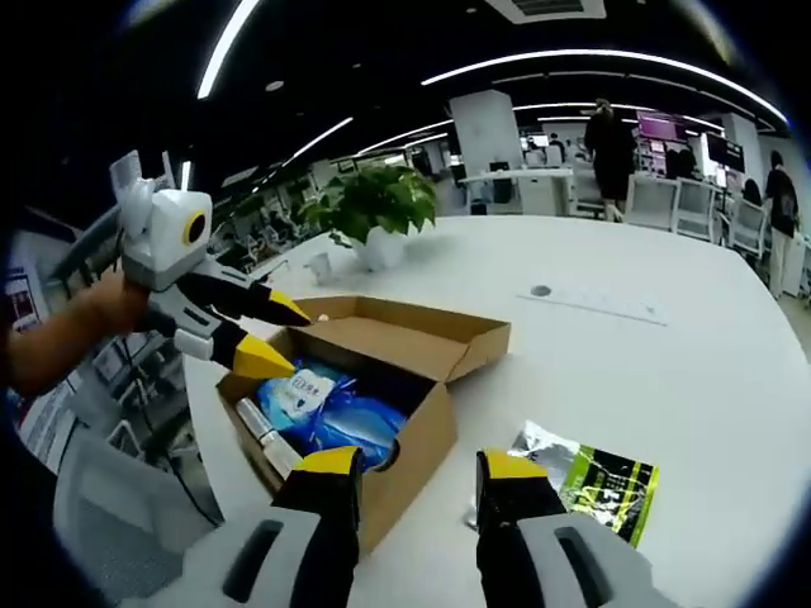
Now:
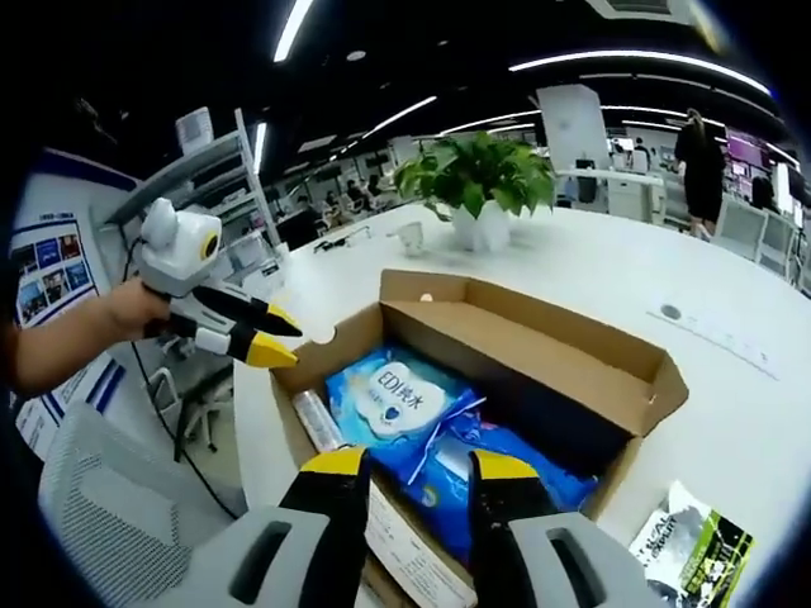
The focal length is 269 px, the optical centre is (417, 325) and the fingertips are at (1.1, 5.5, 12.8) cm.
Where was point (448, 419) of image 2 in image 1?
[330, 396]
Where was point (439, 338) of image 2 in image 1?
[329, 347]
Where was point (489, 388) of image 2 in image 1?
[359, 373]
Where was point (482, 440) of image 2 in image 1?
[353, 406]
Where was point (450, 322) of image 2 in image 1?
[337, 333]
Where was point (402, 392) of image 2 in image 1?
[307, 387]
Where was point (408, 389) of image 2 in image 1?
[311, 385]
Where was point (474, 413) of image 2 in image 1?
[351, 391]
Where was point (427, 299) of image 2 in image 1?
[324, 319]
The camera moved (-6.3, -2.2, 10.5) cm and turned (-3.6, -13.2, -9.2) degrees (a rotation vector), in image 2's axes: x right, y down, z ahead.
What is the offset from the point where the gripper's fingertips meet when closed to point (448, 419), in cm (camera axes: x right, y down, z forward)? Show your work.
Match in image 1: (330, 396)
Lens distortion: too large to triangulate
Estimated depth ≈ 19.3 cm
Right of the camera ≈ 2.3 cm
Down from the camera ≈ 7.0 cm
From the fingertips = (right, down, depth) − fingertips = (2.3, 7.0, 19.3) − (1.1, 5.5, 12.8) = (1.2, 1.5, 6.5) cm
If I closed now, would that point be between the fingertips? no
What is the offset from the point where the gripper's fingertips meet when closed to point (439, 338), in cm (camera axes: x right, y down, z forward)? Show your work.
Match in image 1: (329, 347)
Lens distortion: too large to triangulate
Estimated depth ≈ 24.1 cm
Right of the camera = (x − centre x) × depth ÷ focal length = (439 − 417) × 24.1 ÷ 269 = 2.0 cm
Down from the camera = (y − centre y) × depth ÷ focal length = (338 − 325) × 24.1 ÷ 269 = 1.2 cm
From the fingertips = (right, down, depth) − fingertips = (2.0, 1.2, 24.1) − (1.1, 5.5, 12.8) = (0.9, -4.3, 11.3) cm
If I closed now, would that point be between the fingertips? no
